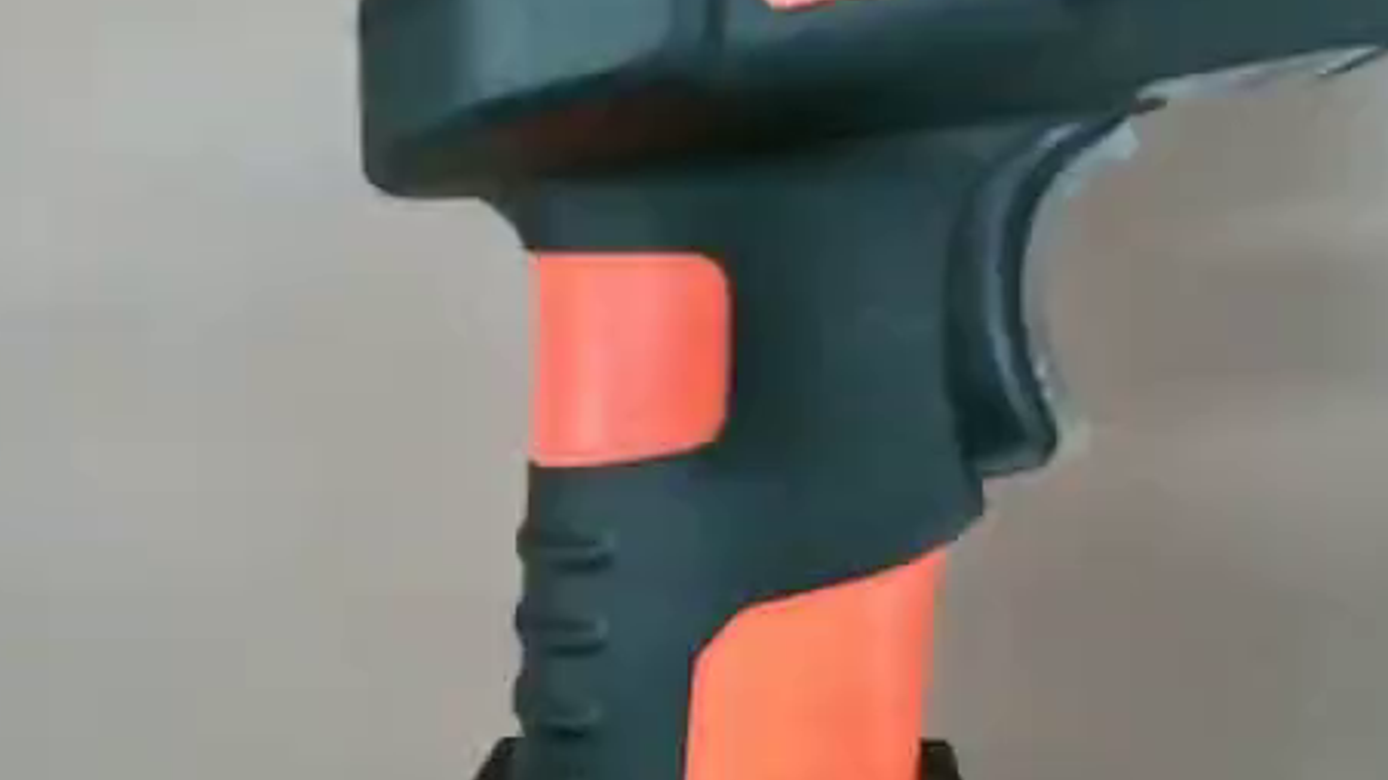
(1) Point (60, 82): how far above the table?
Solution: It's 0.0cm up.
